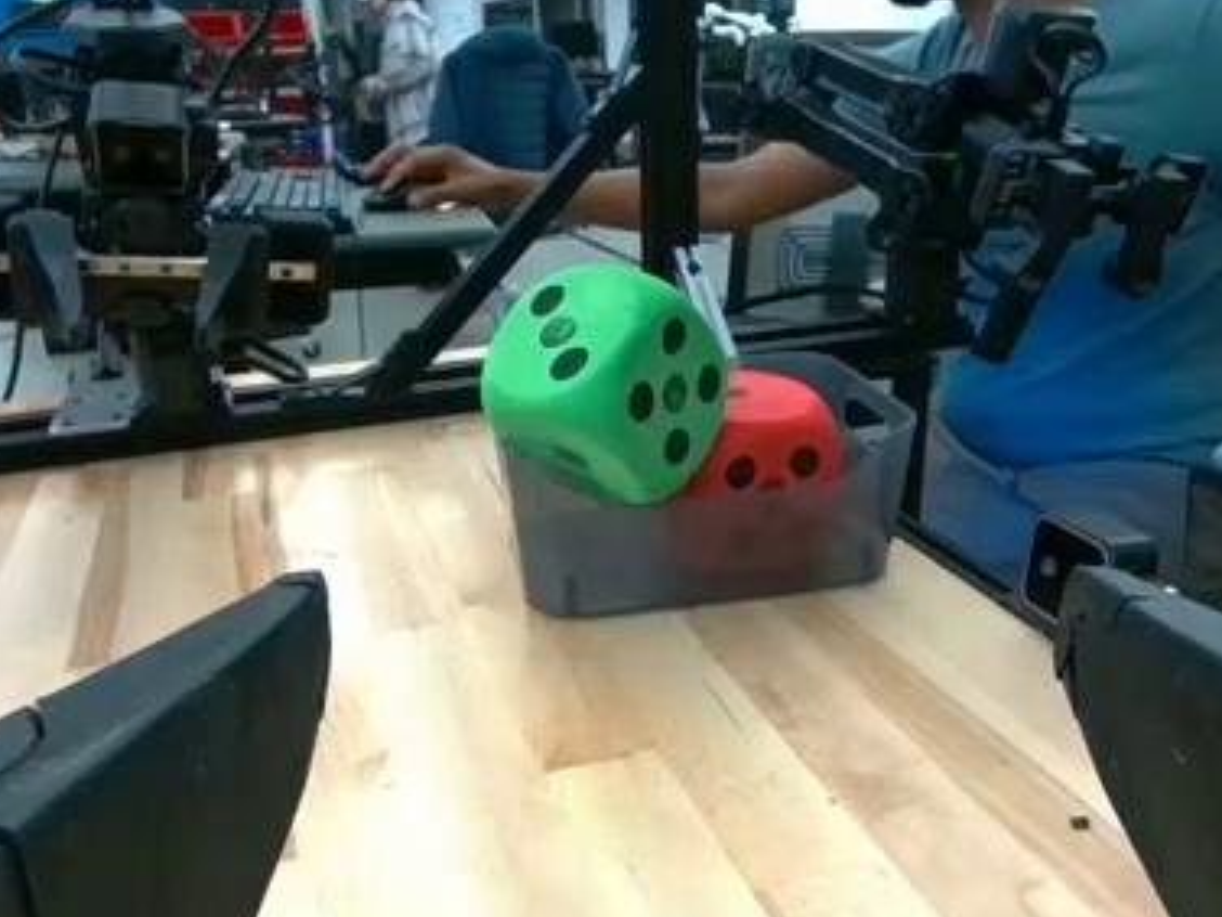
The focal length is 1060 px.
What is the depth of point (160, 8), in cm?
55.6
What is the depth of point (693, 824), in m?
0.352
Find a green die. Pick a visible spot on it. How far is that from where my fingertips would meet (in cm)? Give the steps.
Where the fingertips would meet: at (705, 614), depth ~ 11.0 cm
Green die: at (602, 369), depth ~ 41.9 cm
Ahead = object depth - fingertip depth = 41.9 - 11.0 = 30.9 cm
Right of the fingertips ~ -1.2 cm
Down from the fingertips ~ -4.3 cm
Total distance = sqrt(ahead**2 + right**2 + down**2) = sqrt(30.9**2 + (-1.2)**2 + (-4.3)**2) = 31.2 cm
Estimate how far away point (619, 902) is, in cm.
32.0
